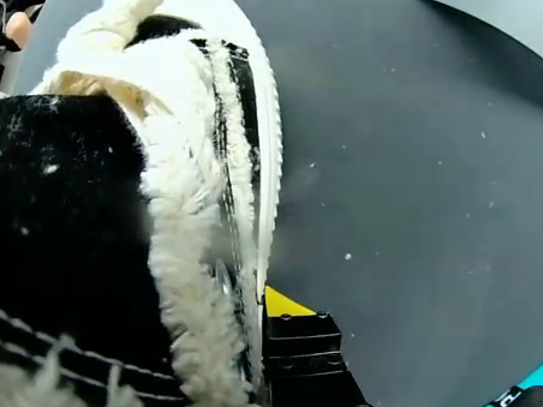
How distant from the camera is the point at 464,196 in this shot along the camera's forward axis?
0.412ft

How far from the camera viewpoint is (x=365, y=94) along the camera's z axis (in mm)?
125

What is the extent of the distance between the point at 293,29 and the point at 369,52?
1.85 inches

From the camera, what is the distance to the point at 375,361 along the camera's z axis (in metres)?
0.127

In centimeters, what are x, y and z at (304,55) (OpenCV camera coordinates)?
(1.9, -8.3, 12.5)

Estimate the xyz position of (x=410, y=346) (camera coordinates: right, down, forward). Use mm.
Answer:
(91, 92, 127)

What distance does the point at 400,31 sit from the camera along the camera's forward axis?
0.124m

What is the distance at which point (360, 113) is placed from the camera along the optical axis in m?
0.126

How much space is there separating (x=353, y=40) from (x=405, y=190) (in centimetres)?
9.3

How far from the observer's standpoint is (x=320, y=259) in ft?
0.417

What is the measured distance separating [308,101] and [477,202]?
127 mm

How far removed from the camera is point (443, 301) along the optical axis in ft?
0.415

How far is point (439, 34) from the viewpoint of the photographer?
123mm

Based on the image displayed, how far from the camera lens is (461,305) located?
0.126 meters

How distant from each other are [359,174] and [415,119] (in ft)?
0.166

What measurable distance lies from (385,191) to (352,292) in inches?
2.23

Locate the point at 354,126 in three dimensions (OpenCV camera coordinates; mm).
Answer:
(45, -40, 126)

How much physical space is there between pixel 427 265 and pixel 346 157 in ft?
0.263
